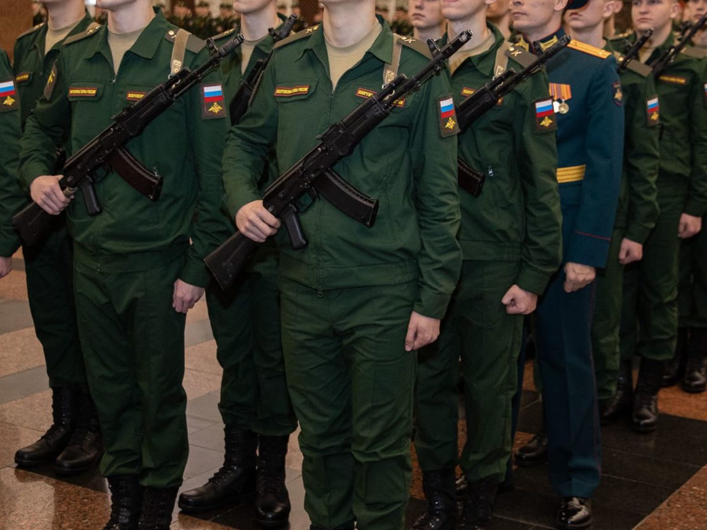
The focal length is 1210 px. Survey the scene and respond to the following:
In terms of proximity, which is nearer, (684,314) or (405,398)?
(405,398)

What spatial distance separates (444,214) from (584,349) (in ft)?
4.03

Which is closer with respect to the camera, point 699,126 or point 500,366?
point 500,366

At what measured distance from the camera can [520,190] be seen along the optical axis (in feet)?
12.1

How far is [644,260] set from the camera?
5295 mm

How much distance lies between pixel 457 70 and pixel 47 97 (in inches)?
52.7

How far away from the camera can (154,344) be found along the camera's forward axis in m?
3.65

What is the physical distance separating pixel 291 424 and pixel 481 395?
0.78 metres

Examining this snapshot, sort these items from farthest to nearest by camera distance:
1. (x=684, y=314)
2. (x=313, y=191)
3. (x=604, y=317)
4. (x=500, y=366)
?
(x=684, y=314)
(x=604, y=317)
(x=500, y=366)
(x=313, y=191)

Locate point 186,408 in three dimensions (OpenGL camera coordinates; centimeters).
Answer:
(-66, -56, -477)

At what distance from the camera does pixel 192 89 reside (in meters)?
3.65

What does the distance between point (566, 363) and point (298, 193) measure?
4.69ft

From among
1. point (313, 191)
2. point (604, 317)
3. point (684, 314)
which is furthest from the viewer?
point (684, 314)

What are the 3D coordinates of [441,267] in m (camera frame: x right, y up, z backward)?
(0.23, -0.01, -3.14)

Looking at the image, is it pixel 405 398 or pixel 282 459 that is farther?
pixel 282 459

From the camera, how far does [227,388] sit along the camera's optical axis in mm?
4322

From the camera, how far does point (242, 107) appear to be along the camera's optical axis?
3.99 metres

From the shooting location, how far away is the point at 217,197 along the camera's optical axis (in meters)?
3.73

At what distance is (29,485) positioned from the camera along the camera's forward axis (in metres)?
4.44

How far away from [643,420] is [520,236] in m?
1.88

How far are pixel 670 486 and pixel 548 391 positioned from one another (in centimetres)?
76

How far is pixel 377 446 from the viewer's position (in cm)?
317

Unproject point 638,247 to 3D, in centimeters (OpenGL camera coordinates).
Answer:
(109, 7, -469)
